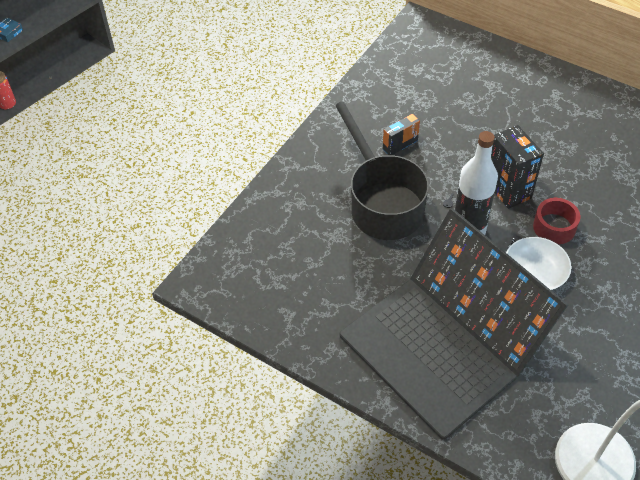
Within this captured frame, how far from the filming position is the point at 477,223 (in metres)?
1.946

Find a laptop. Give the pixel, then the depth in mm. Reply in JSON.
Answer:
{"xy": [456, 327], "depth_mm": 1857}

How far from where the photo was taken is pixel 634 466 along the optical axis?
5.477 ft

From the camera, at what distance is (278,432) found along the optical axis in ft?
8.903

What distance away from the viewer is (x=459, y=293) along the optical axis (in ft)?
6.079

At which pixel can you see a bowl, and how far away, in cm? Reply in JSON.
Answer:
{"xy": [542, 260], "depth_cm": 196.4}

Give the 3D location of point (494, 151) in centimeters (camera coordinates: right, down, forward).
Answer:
(38.7, -19.6, 200.7)

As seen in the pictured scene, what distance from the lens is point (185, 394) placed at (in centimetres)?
279.4

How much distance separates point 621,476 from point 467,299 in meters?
0.441

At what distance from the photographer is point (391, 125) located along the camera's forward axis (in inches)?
83.48

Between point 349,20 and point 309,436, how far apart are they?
189.0 centimetres

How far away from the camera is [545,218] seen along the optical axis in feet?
6.686

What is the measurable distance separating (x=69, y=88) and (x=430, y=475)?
2.088 m

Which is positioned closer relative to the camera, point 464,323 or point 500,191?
point 464,323

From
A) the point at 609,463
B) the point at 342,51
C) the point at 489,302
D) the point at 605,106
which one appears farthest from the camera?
the point at 342,51

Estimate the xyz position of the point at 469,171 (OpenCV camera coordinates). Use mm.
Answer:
(305, -140, 1847)

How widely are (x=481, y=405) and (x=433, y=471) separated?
948mm

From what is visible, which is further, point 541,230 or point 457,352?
point 541,230

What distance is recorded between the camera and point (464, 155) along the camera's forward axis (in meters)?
2.154
